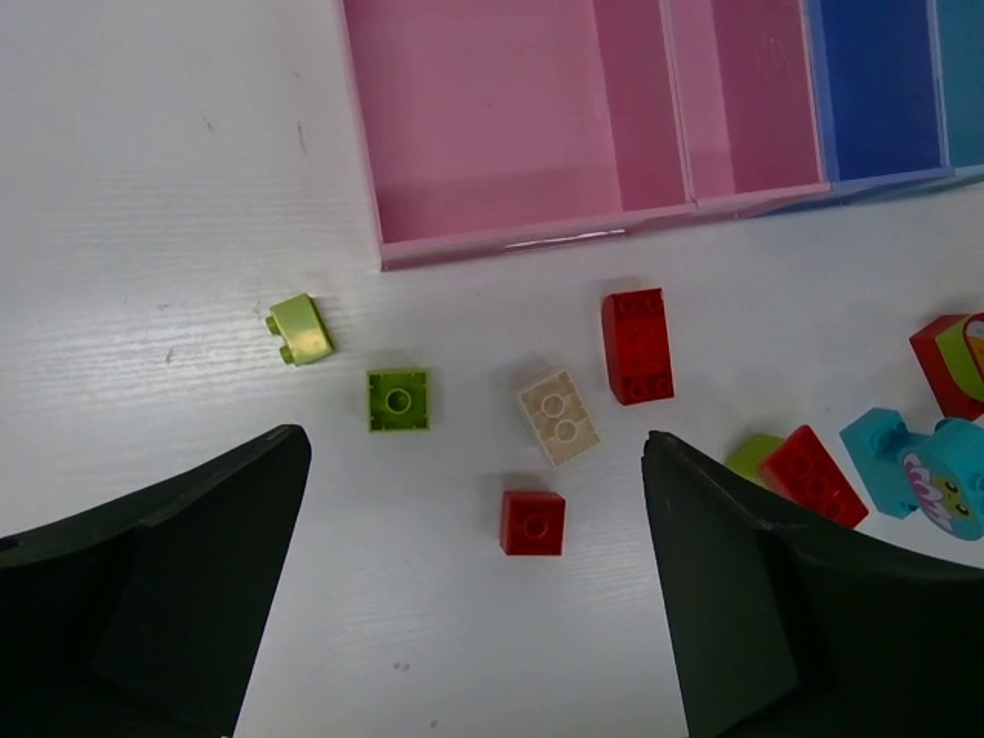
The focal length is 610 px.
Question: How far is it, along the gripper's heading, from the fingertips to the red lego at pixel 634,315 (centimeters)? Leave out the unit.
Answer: 16.0

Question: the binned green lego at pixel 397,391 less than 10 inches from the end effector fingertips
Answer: yes

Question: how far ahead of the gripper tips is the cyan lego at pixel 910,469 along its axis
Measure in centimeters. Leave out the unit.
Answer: 9.8

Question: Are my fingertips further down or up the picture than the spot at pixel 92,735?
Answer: up

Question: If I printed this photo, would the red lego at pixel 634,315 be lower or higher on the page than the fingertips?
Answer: higher

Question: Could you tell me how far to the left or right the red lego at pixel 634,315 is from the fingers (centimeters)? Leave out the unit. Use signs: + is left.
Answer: -8.4

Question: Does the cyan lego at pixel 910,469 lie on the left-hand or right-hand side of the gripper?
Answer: right

